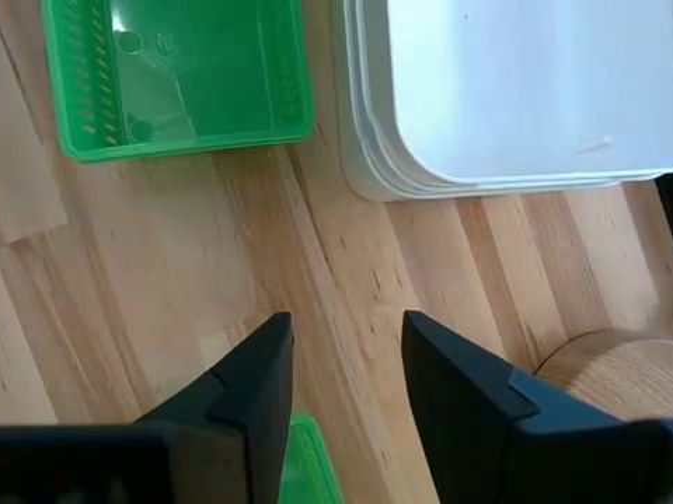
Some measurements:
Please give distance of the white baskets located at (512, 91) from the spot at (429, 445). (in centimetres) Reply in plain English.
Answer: The Euclidean distance from the white baskets located at (512, 91) to the spot at (429, 445) measures 25.9 centimetres.
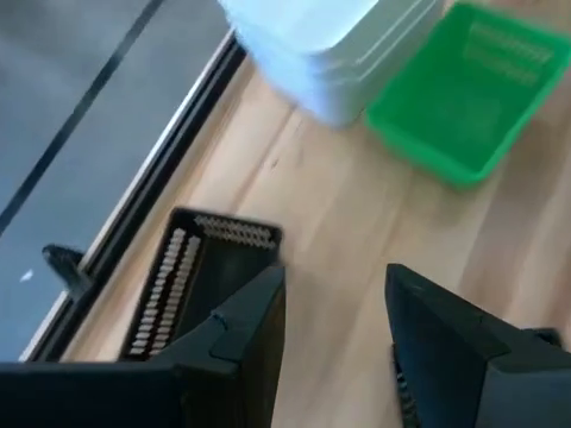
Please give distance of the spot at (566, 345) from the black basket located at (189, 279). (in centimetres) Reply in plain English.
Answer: The Euclidean distance from the spot at (566, 345) to the black basket located at (189, 279) measures 33.4 centimetres.
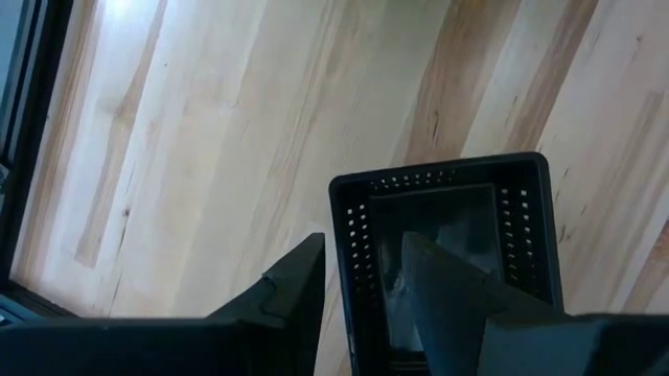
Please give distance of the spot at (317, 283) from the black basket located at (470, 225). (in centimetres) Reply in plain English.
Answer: The Euclidean distance from the spot at (317, 283) to the black basket located at (470, 225) measures 18.3 centimetres.
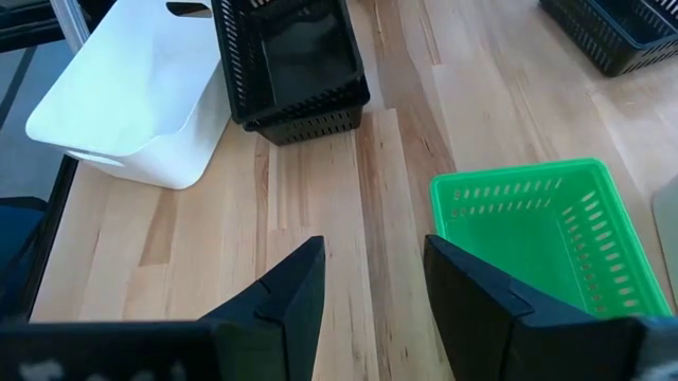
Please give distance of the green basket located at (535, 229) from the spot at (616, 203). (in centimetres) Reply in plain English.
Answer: The Euclidean distance from the green basket located at (535, 229) to the spot at (616, 203) measures 6.5 centimetres.
